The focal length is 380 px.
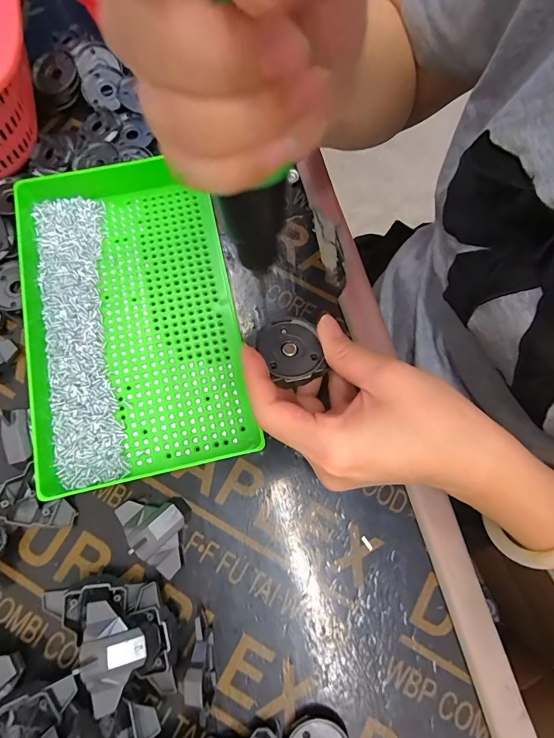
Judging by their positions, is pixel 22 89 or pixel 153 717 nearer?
pixel 153 717

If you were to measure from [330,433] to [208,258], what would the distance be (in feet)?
0.639

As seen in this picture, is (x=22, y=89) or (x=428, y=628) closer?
(x=428, y=628)

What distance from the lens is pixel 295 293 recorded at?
1.048 feet

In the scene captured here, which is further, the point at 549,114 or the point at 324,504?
the point at 324,504

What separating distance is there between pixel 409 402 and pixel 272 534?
0.149m

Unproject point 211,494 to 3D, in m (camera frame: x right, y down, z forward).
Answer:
(-0.048, 0.093, 0.277)

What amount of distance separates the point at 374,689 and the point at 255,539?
0.401 ft

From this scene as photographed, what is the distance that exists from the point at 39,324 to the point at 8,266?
7.2cm

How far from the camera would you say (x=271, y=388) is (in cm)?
20.6

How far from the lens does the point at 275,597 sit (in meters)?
0.260

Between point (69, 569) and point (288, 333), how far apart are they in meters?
0.224

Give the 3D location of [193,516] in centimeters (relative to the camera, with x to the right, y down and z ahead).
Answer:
(-6.0, 10.7, 27.2)

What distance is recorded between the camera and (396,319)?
382 millimetres

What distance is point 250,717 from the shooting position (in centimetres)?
24.2

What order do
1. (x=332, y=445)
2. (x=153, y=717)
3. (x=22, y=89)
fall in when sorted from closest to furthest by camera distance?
(x=332, y=445), (x=153, y=717), (x=22, y=89)

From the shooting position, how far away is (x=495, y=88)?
237 mm

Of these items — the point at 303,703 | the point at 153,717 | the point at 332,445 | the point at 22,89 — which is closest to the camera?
the point at 332,445

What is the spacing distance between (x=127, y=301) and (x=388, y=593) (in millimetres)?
291

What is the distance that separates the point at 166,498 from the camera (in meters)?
0.277

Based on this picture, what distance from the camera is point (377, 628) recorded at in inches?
10.12

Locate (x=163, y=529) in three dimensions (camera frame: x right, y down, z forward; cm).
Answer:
(-7.8, 11.1, 25.7)

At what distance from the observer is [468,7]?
0.233m
